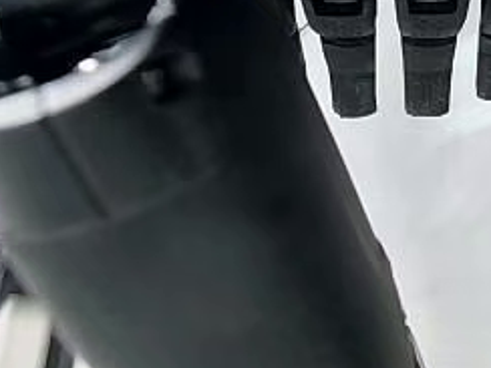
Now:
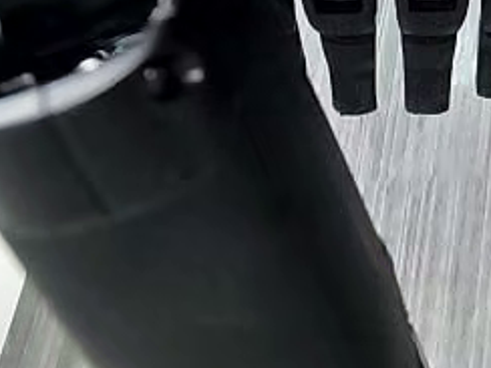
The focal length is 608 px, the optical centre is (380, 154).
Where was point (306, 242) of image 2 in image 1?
on the gripper
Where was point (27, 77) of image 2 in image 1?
on the gripper
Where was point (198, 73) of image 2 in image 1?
on the gripper
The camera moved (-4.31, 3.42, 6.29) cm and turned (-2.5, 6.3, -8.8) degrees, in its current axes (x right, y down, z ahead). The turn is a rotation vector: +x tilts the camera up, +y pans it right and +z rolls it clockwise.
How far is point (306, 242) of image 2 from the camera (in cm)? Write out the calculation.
Match in image 1: it moves with the camera, so can't triangulate
Depth ≈ 5.8 cm
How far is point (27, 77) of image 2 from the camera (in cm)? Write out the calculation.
Match in image 1: it moves with the camera, so can't triangulate
Depth ≈ 5.5 cm
